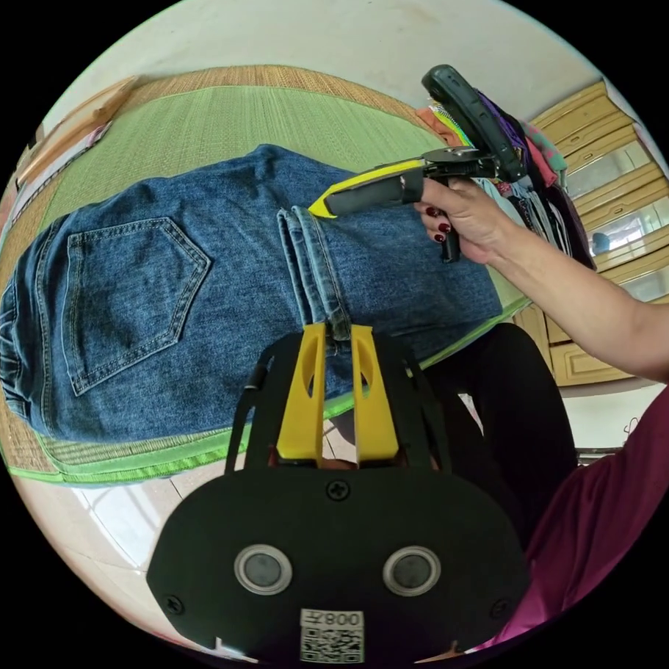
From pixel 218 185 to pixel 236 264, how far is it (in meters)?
0.19

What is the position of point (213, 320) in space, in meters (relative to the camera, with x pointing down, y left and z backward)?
(-0.023, 0.196, -0.303)

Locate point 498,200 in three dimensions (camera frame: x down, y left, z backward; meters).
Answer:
(-0.776, -0.944, -0.817)

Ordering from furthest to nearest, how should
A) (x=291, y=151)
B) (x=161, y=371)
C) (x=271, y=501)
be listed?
(x=291, y=151)
(x=161, y=371)
(x=271, y=501)

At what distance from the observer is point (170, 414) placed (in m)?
0.24

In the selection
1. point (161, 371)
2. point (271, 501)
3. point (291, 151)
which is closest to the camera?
point (271, 501)

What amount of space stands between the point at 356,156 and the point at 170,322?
69.5 cm

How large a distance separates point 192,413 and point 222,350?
0.11 m

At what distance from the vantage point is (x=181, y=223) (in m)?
0.30

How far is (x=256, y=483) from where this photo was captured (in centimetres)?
4.8

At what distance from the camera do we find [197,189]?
30.5 cm

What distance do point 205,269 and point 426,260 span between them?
448 mm

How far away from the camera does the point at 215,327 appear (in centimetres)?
30.2

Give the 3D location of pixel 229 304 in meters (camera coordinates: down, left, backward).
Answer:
(-0.050, 0.175, -0.319)

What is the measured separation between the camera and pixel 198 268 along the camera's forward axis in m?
0.31

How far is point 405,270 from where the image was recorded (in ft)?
1.30

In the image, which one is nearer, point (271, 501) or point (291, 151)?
point (271, 501)

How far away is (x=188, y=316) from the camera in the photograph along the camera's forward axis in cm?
28.6

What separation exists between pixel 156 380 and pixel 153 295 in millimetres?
141

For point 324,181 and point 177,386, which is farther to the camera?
point 324,181

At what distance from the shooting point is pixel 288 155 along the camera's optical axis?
0.40m

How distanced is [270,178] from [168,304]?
1.186 feet
